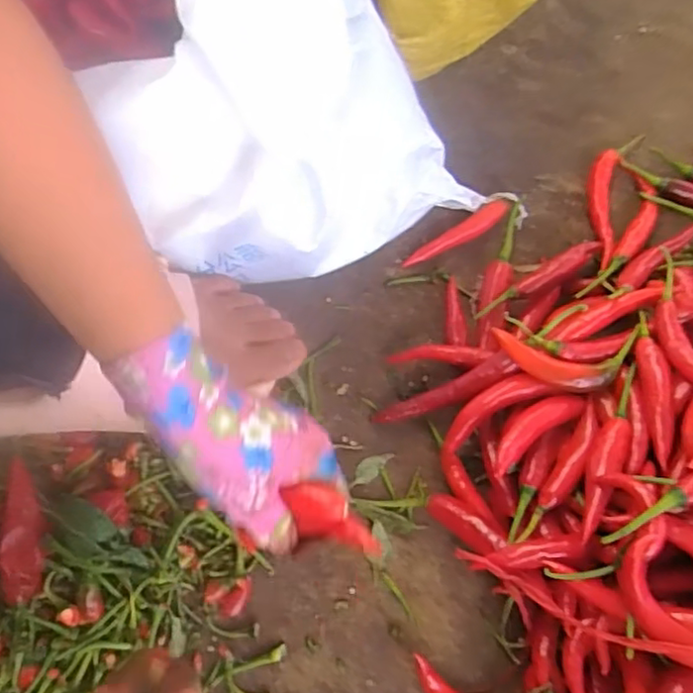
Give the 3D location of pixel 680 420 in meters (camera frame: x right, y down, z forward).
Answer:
(0.212, 0.047, 0.413)

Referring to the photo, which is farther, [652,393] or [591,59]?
[591,59]

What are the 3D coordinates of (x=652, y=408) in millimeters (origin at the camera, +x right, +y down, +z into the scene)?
(196, 40, 416)

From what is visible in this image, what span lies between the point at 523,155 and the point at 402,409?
240 millimetres

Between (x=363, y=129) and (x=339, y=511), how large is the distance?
0.830 ft

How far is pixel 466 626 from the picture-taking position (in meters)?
0.457

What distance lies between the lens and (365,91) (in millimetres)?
432

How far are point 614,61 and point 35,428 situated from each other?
56.0 centimetres

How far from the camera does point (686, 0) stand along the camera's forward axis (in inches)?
23.29

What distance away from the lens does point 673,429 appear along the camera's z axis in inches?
16.28

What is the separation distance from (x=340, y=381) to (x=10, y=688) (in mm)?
294

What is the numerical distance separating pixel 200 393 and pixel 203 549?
7.72 inches

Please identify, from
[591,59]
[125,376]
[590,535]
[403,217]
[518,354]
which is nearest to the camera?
[125,376]

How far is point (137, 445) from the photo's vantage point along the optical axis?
17.79 inches

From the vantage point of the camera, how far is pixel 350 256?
500mm

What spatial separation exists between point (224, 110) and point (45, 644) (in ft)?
1.138

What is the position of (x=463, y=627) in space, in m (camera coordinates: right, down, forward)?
(0.082, 0.197, 0.457)

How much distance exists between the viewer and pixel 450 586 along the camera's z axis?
1.515 feet

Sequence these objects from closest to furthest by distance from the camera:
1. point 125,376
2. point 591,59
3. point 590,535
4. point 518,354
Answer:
point 125,376 < point 590,535 < point 518,354 < point 591,59

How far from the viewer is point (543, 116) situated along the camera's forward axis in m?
0.556

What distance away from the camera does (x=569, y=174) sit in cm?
54.5

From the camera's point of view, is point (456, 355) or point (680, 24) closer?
point (456, 355)

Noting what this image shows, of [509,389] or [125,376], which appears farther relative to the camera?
[509,389]
